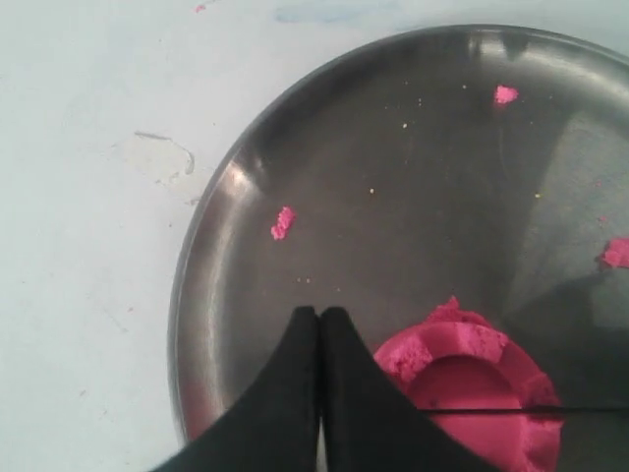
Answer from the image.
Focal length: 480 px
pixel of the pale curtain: No pale curtain in view.
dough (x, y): (472, 394)
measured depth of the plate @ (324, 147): 225 millimetres.
